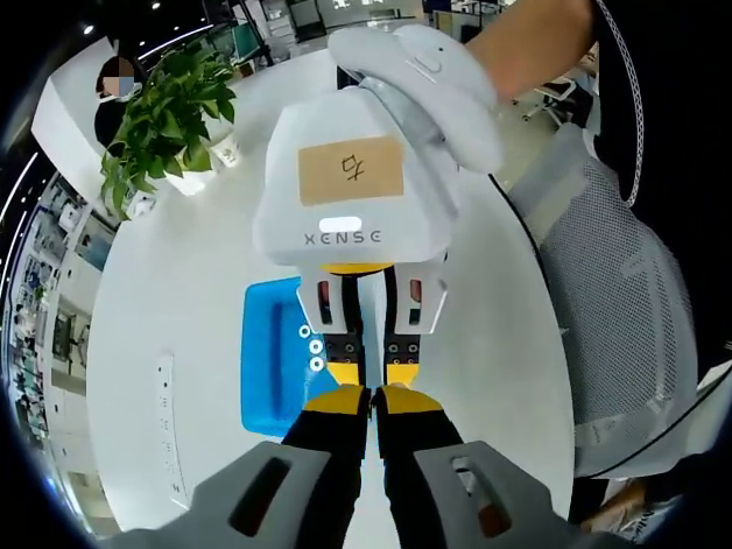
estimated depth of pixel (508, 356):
23.2 cm
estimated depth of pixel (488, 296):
26.6 cm
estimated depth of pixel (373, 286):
29.8 cm
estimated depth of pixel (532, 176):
27.5 cm
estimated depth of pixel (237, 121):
63.3 cm
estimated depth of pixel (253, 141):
52.6 cm
